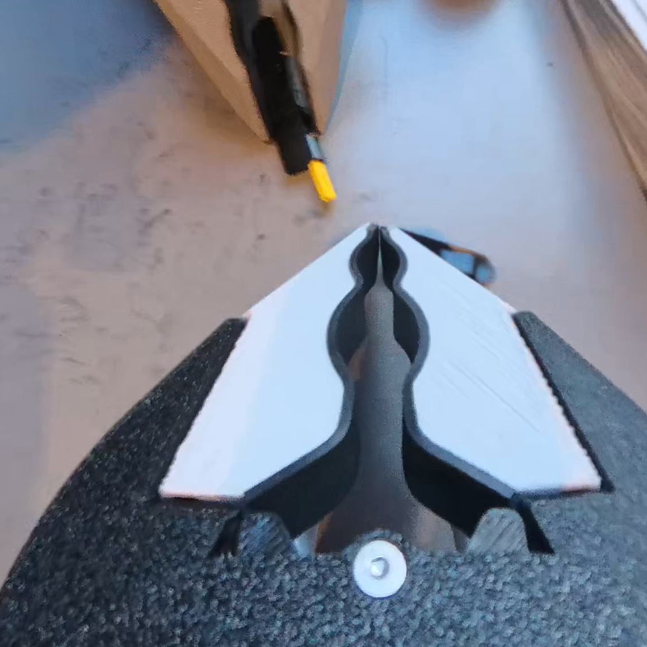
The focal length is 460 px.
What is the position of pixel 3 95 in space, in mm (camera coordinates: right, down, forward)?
(-131, -97, 202)

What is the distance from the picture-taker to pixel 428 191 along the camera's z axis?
16.2 centimetres

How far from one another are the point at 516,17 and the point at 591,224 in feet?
0.313

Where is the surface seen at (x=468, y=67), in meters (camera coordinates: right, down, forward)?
(0.059, -0.104, 0.168)

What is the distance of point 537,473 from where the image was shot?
65mm

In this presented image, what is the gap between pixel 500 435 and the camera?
2.79 inches

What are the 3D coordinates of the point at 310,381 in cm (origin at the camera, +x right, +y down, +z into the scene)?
(-0.1, 1.0, 8.3)

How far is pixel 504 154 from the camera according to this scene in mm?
160

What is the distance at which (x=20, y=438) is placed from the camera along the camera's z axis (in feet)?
0.563

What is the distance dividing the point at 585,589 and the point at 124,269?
16.9 centimetres

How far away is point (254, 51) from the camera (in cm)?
18.1

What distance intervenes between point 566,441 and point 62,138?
21.0 cm

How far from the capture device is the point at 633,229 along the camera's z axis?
146 mm

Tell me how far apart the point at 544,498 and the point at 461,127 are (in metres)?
0.145

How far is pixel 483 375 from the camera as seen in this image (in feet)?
0.265

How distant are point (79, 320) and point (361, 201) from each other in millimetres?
109

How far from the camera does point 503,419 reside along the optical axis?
0.239 ft
